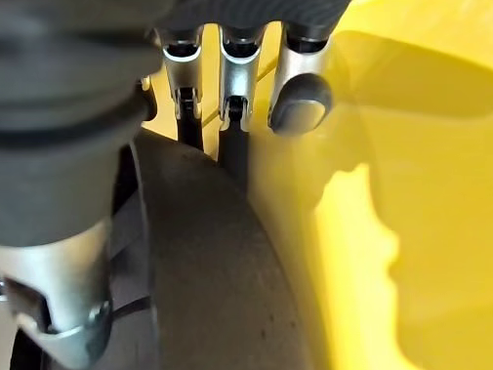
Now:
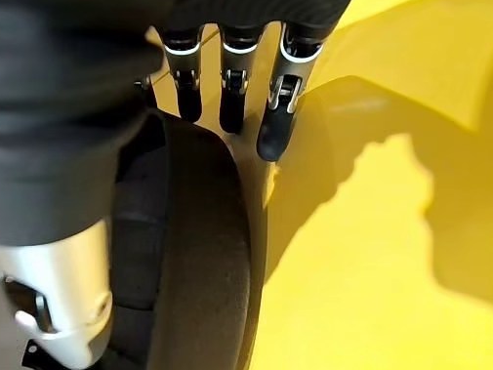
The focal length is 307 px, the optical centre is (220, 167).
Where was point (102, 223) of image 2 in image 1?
on the gripper
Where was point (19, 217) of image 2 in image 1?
on the gripper
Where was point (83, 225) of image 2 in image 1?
on the gripper
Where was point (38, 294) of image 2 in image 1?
on the gripper
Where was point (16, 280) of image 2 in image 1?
on the gripper
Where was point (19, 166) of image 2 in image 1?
on the gripper
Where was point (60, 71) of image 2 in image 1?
on the gripper
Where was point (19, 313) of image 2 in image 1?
on the gripper
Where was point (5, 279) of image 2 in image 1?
on the gripper
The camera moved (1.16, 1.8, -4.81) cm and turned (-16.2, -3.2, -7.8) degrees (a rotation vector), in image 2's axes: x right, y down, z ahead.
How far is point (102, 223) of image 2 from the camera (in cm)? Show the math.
Same point in image 1: it moves with the camera, so can't triangulate
Depth ≈ 6.9 cm
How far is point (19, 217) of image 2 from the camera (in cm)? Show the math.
Same point in image 1: it moves with the camera, so can't triangulate
Depth ≈ 5.7 cm
